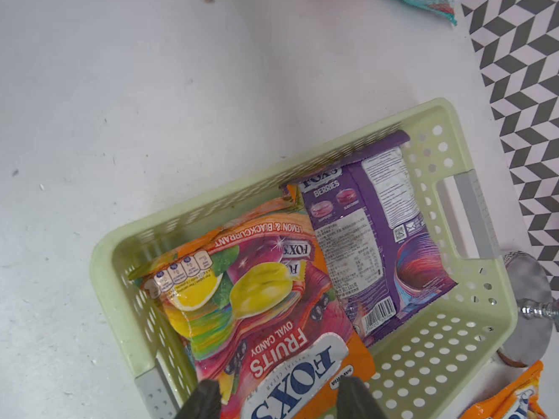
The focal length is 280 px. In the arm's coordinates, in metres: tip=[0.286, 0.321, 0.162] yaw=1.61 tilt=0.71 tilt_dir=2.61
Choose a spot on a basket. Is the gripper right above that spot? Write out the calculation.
Basket: at (431, 355)
Where the gripper would land: (213, 331)
Gap right in the image: about 0.204 m
Gap up in the image: about -0.038 m
Image right, in the arm's axes = (cos(yaw), sin(yaw)) = (cos(1.61), sin(1.61)) = (-0.039, 0.999)
Image up, in the arm's axes = (-sin(yaw), cos(yaw)) = (-0.999, -0.039)
Move = gap right * image right + gap up * image up = 0.204 * (-0.039, 0.999) + (-0.038) * (-0.999, -0.039) = (0.030, 0.205) m
Goal = tip + move = (0.286, 0.321) + (0.030, 0.205) = (0.316, 0.526) m
Length of the move = sqrt(0.030^2 + 0.205^2) = 0.207 m
Lined up (within 0.02 m)? 0.207 >= 0.02, so no
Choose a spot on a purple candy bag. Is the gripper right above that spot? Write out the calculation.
Purple candy bag: at (389, 276)
Where the gripper would land: (213, 331)
Gap right in the image: about 0.156 m
Gap up in the image: about 0.029 m
Image right, in the arm's axes = (cos(yaw), sin(yaw)) = (cos(1.61), sin(1.61)) = (-0.039, 0.999)
Image up, in the arm's axes = (-sin(yaw), cos(yaw)) = (-0.999, -0.039)
Move = gap right * image right + gap up * image up = 0.156 * (-0.039, 0.999) + 0.029 * (-0.999, -0.039) = (-0.035, 0.155) m
Goal = tip + move = (0.286, 0.321) + (-0.035, 0.155) = (0.251, 0.476) m
Length of the move = sqrt((-0.035)^2 + 0.155^2) = 0.159 m
Lined up (within 0.02 m)? 0.159 >= 0.02, so no
